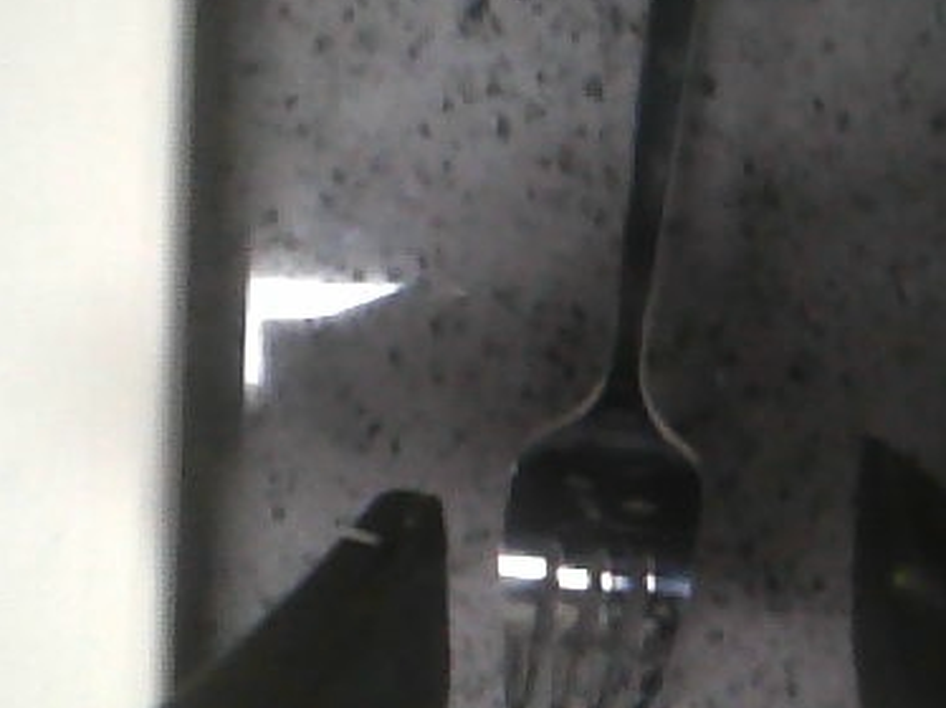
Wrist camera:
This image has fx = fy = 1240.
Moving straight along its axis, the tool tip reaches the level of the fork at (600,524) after 39 millimeters.
